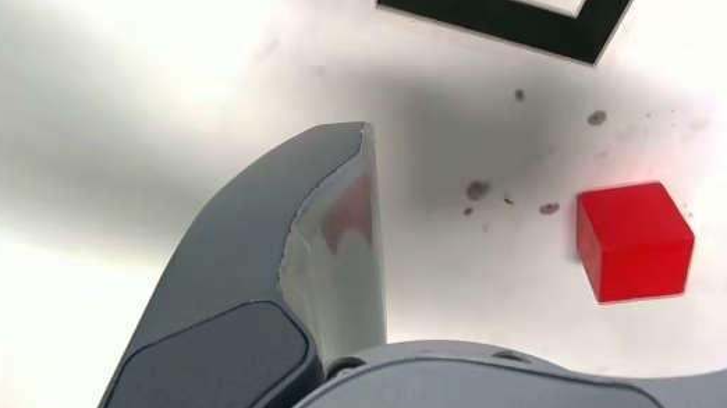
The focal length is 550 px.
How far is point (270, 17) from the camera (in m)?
0.221
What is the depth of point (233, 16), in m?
0.222
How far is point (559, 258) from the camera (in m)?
0.298
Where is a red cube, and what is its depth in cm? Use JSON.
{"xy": [635, 236], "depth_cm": 24.0}
